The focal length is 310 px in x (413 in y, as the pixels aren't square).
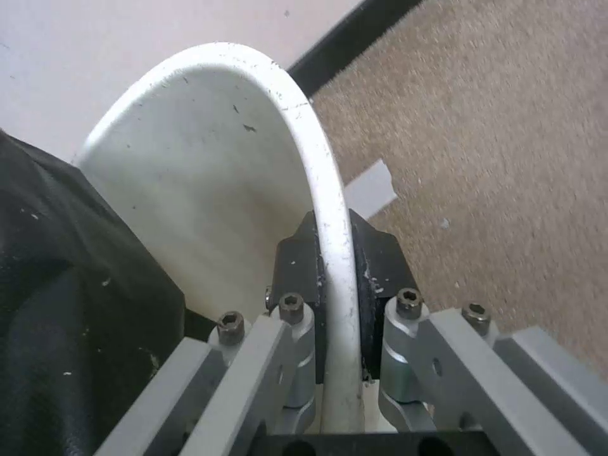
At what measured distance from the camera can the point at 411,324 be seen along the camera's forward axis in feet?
0.28

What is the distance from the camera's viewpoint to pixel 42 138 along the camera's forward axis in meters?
0.43

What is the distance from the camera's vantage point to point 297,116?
0.13m
